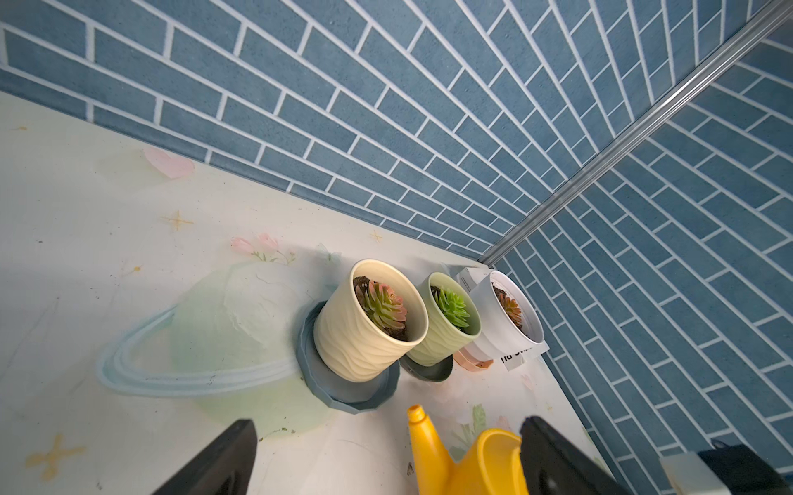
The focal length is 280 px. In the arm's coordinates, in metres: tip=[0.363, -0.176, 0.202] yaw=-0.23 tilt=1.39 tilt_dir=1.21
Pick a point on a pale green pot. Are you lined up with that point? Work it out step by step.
Pale green pot: pixel (438, 343)
Spot straight below the gripper: below the image
Offset right in the image ~ 0.180 m
Offset up in the image ~ 0.180 m
Image right, in the arm's axes = (cos(yaw), sin(yaw)) = (cos(-0.23), sin(-0.23)) = (0.974, -0.228)
Image up, in the arm's axes = (-sin(yaw), cos(yaw)) = (0.228, 0.974)
Move = offset right * image right + offset up * image up = 0.180 * (0.974, -0.228) + 0.180 * (0.228, 0.974) = (0.216, 0.134) m
Goal = tip + move = (0.363, -0.176) + (0.216, 0.134) = (0.579, -0.042) m
Length of the move = sqrt(0.216**2 + 0.134**2) = 0.254 m
Lined up (within 0.02 m)? 0.254 >= 0.02, so no
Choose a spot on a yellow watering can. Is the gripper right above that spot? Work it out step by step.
Yellow watering can: pixel (476, 463)
Spot straight below the gripper: below the image
Offset right in the image ~ 0.155 m
Offset up in the image ~ 0.036 m
Image right, in the arm's axes = (cos(yaw), sin(yaw)) = (cos(-0.23), sin(-0.23)) = (0.974, -0.228)
Image up, in the arm's axes = (-sin(yaw), cos(yaw)) = (0.228, 0.974)
Move = offset right * image right + offset up * image up = 0.155 * (0.974, -0.228) + 0.036 * (0.228, 0.974) = (0.159, 0.000) m
Goal = tip + move = (0.363, -0.176) + (0.159, 0.000) = (0.522, -0.176) m
Length of the move = sqrt(0.159**2 + 0.000**2) = 0.159 m
Lined up (within 0.02 m)? 0.159 >= 0.02, so no
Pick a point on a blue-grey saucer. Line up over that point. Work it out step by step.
Blue-grey saucer: pixel (343, 392)
Spot straight below the gripper: below the image
Offset right in the image ~ 0.078 m
Offset up in the image ~ 0.110 m
Image right, in the arm's axes = (cos(yaw), sin(yaw)) = (cos(-0.23), sin(-0.23)) = (0.974, -0.228)
Image up, in the arm's axes = (-sin(yaw), cos(yaw)) = (0.228, 0.974)
Move = offset right * image right + offset up * image up = 0.078 * (0.974, -0.228) + 0.110 * (0.228, 0.974) = (0.101, 0.089) m
Goal = tip + move = (0.363, -0.176) + (0.101, 0.089) = (0.464, -0.087) m
Length of the move = sqrt(0.101**2 + 0.089**2) = 0.135 m
Lined up before the move (within 0.02 m)? 0.135 >= 0.02, so no
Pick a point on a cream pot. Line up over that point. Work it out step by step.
Cream pot: pixel (364, 338)
Spot straight below the gripper: below the image
Offset right in the image ~ 0.055 m
Offset up in the image ~ 0.122 m
Image right, in the arm's axes = (cos(yaw), sin(yaw)) = (cos(-0.23), sin(-0.23)) = (0.974, -0.228)
Image up, in the arm's axes = (-sin(yaw), cos(yaw)) = (0.228, 0.974)
Move = offset right * image right + offset up * image up = 0.055 * (0.974, -0.228) + 0.122 * (0.228, 0.974) = (0.081, 0.106) m
Goal = tip + move = (0.363, -0.176) + (0.081, 0.106) = (0.444, -0.070) m
Length of the move = sqrt(0.081**2 + 0.106**2) = 0.133 m
Lined up before the move (within 0.02 m)? 0.133 >= 0.02, so no
